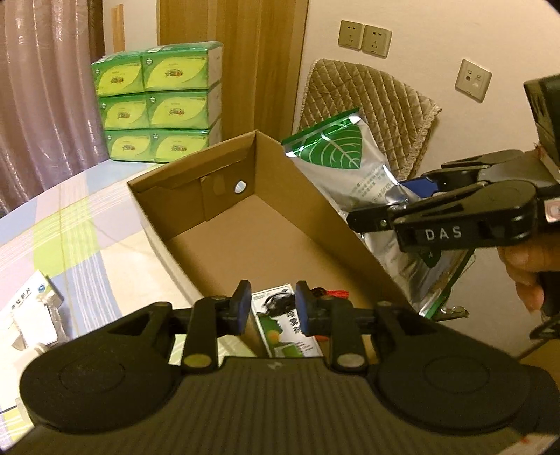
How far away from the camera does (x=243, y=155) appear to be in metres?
0.391

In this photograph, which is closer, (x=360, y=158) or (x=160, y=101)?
(x=360, y=158)

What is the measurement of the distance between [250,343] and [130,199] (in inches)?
14.11

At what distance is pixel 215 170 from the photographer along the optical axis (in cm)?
36.9

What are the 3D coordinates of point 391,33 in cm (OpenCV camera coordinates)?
(31.9, -51.9, 52.3)

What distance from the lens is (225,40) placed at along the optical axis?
556mm

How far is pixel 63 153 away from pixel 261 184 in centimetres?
128.5

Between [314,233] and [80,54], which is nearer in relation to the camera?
[314,233]

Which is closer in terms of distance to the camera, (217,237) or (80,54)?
(217,237)

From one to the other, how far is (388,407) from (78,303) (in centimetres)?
40.3

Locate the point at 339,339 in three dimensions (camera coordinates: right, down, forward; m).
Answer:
(0.019, 0.035, 0.071)

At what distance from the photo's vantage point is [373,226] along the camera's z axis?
0.182 meters

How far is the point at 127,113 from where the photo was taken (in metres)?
0.446

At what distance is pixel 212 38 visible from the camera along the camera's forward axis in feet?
1.732

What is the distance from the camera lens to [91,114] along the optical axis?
3.375 feet

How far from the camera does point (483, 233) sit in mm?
98

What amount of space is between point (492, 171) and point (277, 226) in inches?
13.15
